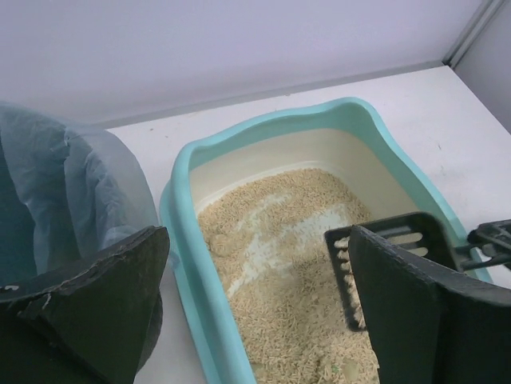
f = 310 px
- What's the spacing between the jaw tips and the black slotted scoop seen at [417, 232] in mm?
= 218
